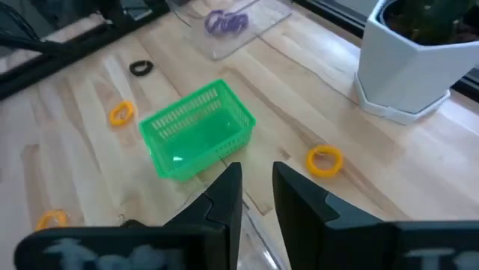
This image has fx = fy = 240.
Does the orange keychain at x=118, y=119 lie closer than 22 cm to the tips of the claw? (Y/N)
N.
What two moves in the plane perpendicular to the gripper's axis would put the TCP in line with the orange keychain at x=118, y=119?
Left by 24.0 cm and down by 8.3 cm.
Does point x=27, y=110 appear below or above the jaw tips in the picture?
Above.
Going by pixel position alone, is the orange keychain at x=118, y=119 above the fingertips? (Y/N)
Y.
